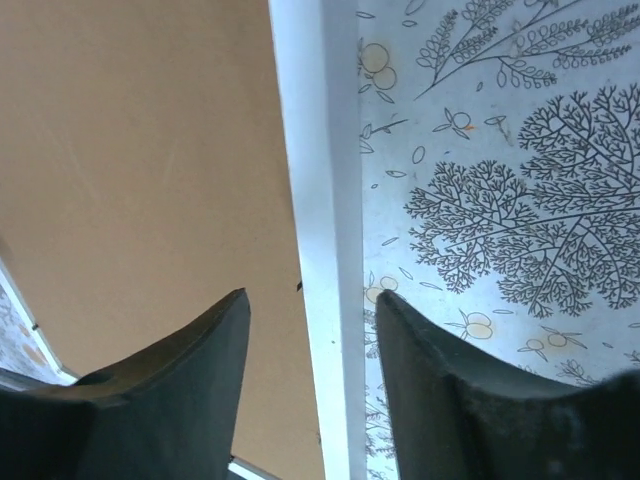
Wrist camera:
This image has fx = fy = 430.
The distance between the lens and the point at (475, 233) is 7 inches.
The distance between the lens and the point at (494, 366) is 3 inches.
The distance between the lens and the point at (536, 292) is 7 inches.
The distance between the lens and the point at (326, 308) is 8 inches.
The distance between the lens and the point at (471, 351) is 4 inches.
